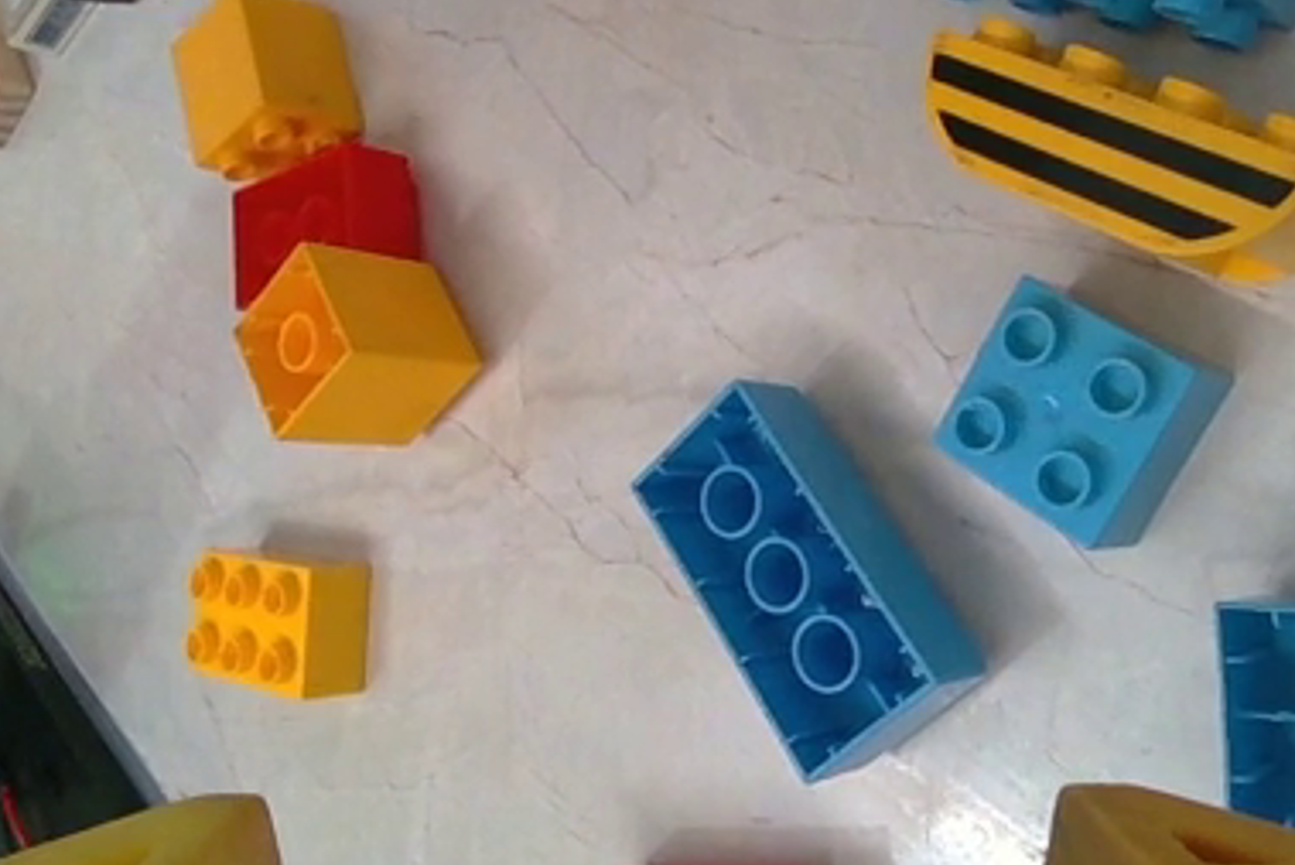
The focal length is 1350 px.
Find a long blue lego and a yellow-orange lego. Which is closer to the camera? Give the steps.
Long blue lego: pixel (845, 644), depth ≈ 23.4 cm
Yellow-orange lego: pixel (1166, 169), depth ≈ 18.6 cm
Depths: 18.6 < 23.4
Closer to the camera: yellow-orange lego
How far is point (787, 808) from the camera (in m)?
0.25
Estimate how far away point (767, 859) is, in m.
0.26
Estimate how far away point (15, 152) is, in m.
0.48
